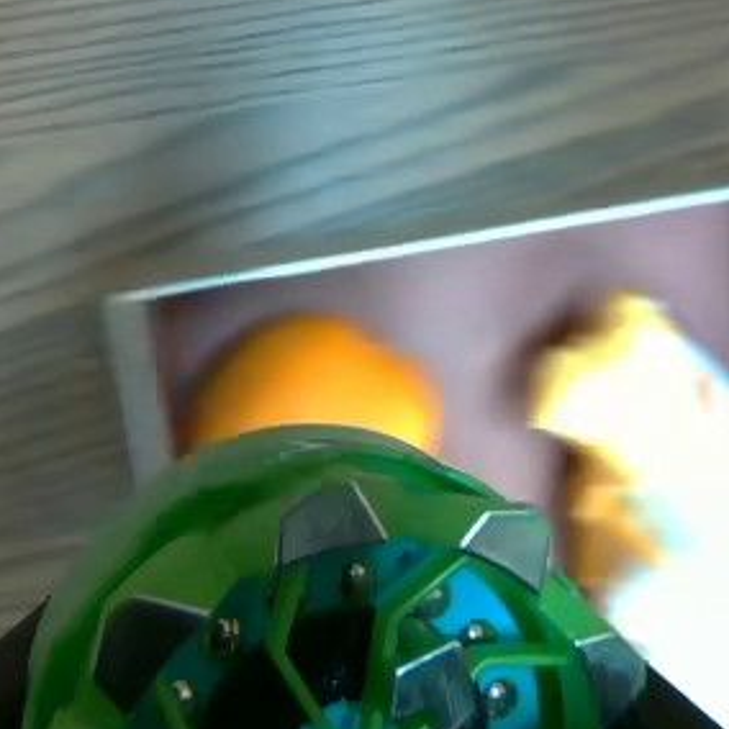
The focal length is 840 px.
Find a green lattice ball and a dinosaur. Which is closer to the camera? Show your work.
Green lattice ball: at (322, 625), depth ≈ 6.7 cm
Dinosaur: at (309, 381), depth ≈ 20.5 cm
Comparison: 6.7 < 20.5
Closer to the camera: green lattice ball
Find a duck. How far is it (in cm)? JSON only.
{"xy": [707, 519], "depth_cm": 22.1}
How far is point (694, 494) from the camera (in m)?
0.23
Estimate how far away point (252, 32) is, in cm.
24.6
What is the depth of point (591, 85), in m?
0.26
